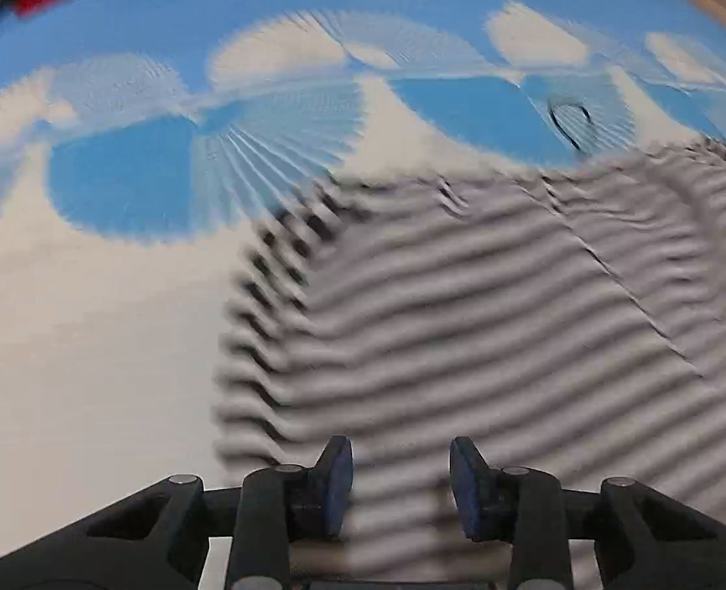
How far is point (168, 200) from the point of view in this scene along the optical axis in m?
0.302

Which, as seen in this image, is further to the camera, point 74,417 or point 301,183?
point 301,183

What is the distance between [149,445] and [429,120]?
0.312m

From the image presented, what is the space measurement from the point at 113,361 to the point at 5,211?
0.180 m

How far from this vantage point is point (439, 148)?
1.154 feet

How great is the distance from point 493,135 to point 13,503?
41.5 cm

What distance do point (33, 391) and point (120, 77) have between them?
316mm

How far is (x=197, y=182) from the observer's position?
31.3 cm

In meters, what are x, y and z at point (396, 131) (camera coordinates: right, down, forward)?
(0.024, -0.128, 0.360)

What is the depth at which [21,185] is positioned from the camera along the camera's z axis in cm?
30.6

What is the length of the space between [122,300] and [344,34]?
357 mm

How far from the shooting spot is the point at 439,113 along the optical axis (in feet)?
1.250

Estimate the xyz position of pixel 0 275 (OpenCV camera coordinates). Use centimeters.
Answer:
(-24.8, -1.8, 26.0)

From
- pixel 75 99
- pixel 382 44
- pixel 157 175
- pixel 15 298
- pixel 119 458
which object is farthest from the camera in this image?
pixel 382 44

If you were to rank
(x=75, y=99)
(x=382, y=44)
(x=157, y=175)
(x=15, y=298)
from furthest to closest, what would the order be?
(x=382, y=44) > (x=75, y=99) > (x=157, y=175) > (x=15, y=298)

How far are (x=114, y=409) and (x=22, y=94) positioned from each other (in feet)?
1.287

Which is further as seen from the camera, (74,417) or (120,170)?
(120,170)

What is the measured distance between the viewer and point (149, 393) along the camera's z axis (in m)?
0.228

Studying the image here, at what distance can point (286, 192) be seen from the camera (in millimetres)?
313

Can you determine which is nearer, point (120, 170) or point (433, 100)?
point (120, 170)

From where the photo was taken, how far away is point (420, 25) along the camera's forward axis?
0.483m

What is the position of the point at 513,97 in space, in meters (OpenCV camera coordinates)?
(0.137, -0.188, 0.411)

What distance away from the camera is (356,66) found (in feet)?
1.362
